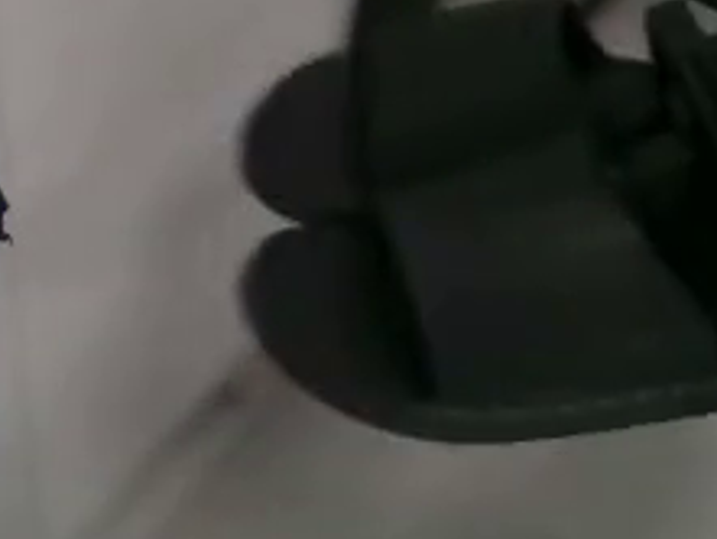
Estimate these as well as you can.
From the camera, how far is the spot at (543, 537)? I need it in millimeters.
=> Approximately 837 mm.
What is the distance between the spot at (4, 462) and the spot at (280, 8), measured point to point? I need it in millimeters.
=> Approximately 184 mm.
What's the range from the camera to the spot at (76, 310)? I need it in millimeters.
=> Approximately 335 mm.
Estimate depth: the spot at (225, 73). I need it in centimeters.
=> Approximately 35.6 cm.
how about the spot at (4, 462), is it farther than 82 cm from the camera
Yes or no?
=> No.
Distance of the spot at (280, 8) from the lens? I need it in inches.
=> Approximately 14.8 in.
